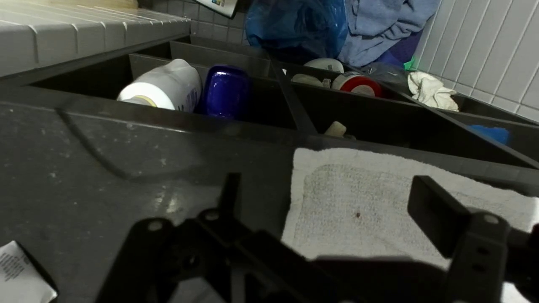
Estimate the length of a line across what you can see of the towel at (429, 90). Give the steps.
Actual size ≈ 13.0 cm
Opposite edges: (407, 79), (456, 104)
Size in pixels = √((456 - 407)² + (104 - 79)²) = 55 px
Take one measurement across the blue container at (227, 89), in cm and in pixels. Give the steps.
Actual size ≈ 7.1 cm
Opposite edges: (204, 87), (248, 96)
Size in pixels = √((248 - 204)² + (96 - 87)²) = 45 px
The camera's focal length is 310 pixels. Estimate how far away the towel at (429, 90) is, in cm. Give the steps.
Distance = focal length × actual size / size in pixels = 310 × 13.0 / 55 = 73.3 cm
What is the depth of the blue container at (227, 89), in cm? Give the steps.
Distance = focal length × actual size / size in pixels = 310 × 7.1 / 45 = 48.9 cm
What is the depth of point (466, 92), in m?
0.804
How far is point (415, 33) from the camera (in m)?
1.038
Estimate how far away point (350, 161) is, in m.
0.234
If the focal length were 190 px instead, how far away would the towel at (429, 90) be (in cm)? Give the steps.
Distance = focal length × actual size / size in pixels = 190 × 13.0 / 55 = 44.9 cm
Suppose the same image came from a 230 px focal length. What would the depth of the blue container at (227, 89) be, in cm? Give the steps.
Distance = focal length × actual size / size in pixels = 230 × 7.1 / 45 = 36.3 cm
